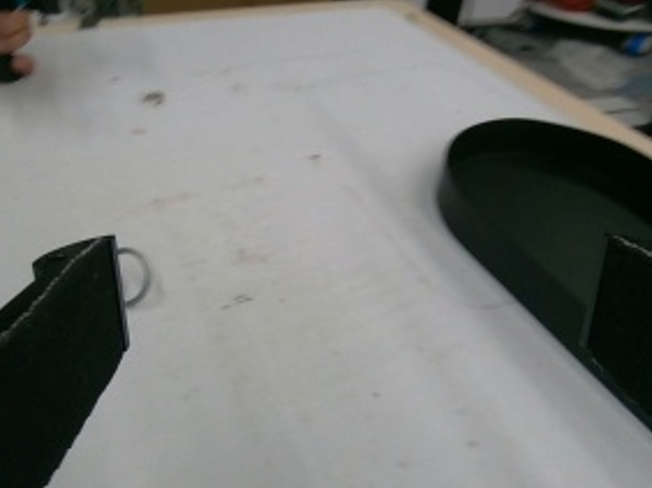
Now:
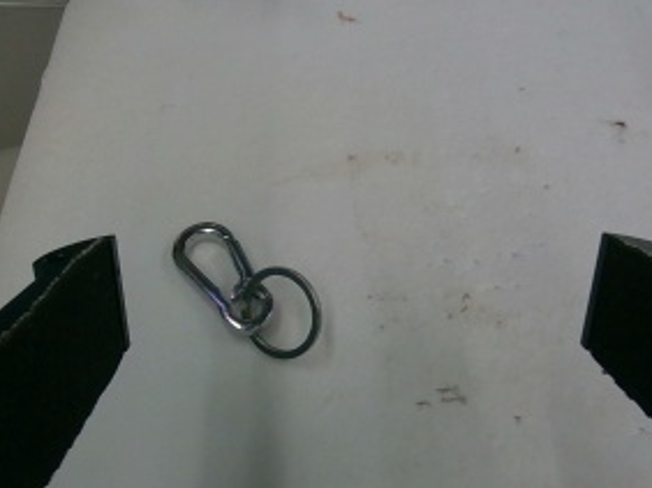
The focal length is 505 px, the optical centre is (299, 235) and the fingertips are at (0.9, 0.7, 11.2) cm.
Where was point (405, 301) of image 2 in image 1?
[205, 262]
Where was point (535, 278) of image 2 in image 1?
[280, 235]
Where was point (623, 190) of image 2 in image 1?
[321, 186]
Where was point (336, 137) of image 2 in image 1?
[144, 192]
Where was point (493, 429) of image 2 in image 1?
[270, 307]
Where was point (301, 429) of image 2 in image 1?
[151, 338]
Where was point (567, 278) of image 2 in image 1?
[298, 231]
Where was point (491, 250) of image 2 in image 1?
[252, 228]
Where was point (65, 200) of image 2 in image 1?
out of view
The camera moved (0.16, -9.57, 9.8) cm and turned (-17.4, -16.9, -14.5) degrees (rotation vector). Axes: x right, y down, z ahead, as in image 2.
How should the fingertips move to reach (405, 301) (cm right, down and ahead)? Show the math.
Same point in image 1: (205, 262)
Lens distortion: small
With the camera's turn undone = (205, 262) rotated by (17.4, 16.9, 14.5) degrees = (370, 101)
Parallax in y = 101 − 301 = -200 px
Pixels from centre = 101 − 235 = -134 px
Depth = (focal length × move down − pixels from centre × move ahead) ÷ parallax = (505 × (-9.57) − (-134) × 9.8) ÷ (-200) = (-4832.85 − (-1313.2)) ÷ (-200) = -3519.65 ÷ (-200) = 17.6 cm
Right of the camera = (x − centre x) × depth ÷ focal length = (405 − 299) × 17.6 ÷ 505 = 3.7 cm
Down from the camera = (y − centre y) × depth ÷ focal length = (301 − 235) × 17.6 ÷ 505 = 2.3 cm
From the fingertips = (right, down, depth) − fingertips = (3.7, 2.3, 17.6) − (0.9, 0.7, 11.2) = (2.8, 1.6, 6.4) cm
Between the fingers? no
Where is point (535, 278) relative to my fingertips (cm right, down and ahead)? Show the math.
Same point in image 1: (280, 235)
Lens distortion: small
With the camera's turn undone = (280, 235) rotated by (17.4, 16.9, 14.5) degrees = (456, 89)
Parallax in y = 89 − 278 = -189 px
Pixels from centre = 89 − 235 = -146 px
Depth = (focal length × move down − pixels from centre × move ahead) ÷ parallax = (505 × (-9.57) − (-146) × 9.8) ÷ (-189) = (-4832.85 − (-1430.8)) ÷ (-189) = -3402.05 ÷ (-189) = 18.0 cm
Right of the camera = (x − centre x) × depth ÷ focal length = (535 − 299) × 18.0 ÷ 505 = 8.4 cm
Down from the camera = (y − centre y) × depth ÷ focal length = (278 − 235) × 18.0 ÷ 505 = 1.5 cm
From the fingertips = (right, down, depth) − fingertips = (8.4, 1.5, 18.0) − (0.9, 0.7, 11.2) = (7.5, 0.8, 6.8) cm
Between the fingers? no
